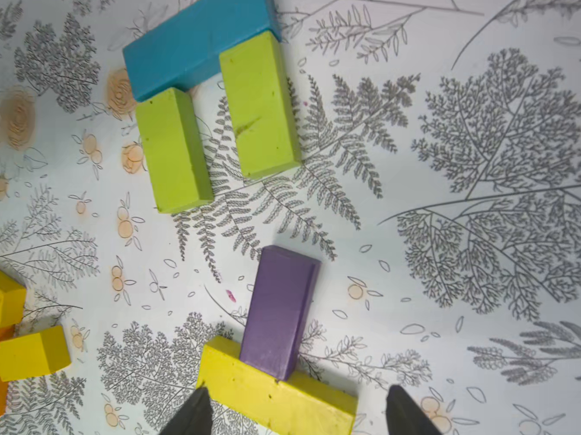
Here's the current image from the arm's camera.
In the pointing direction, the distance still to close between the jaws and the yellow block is 39 mm.
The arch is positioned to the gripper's left.
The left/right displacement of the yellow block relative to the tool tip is 9 mm left.
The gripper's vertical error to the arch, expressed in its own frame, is 108 mm up.
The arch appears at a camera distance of 151 mm.
